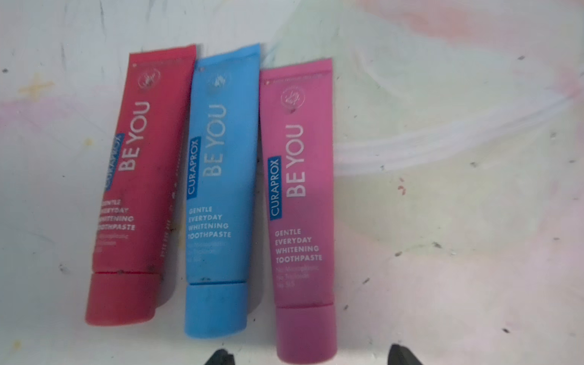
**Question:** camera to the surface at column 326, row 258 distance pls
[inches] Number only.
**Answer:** 4.7

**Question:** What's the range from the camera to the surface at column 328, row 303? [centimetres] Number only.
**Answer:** 11.2

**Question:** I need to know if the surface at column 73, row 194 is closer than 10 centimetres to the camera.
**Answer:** no

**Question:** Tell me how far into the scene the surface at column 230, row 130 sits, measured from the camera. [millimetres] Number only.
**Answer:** 145

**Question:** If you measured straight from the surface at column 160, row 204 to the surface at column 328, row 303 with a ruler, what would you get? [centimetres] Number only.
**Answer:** 9.9

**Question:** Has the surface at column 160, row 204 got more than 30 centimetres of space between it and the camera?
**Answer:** no

